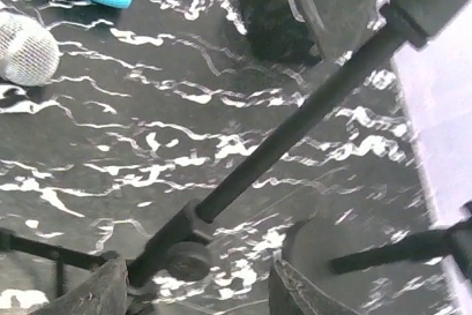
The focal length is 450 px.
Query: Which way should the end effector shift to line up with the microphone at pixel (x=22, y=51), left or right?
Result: left
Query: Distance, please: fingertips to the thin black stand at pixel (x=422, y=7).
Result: roughly 4.3 inches
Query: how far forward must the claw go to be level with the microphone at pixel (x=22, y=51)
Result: roughly 8.7 inches
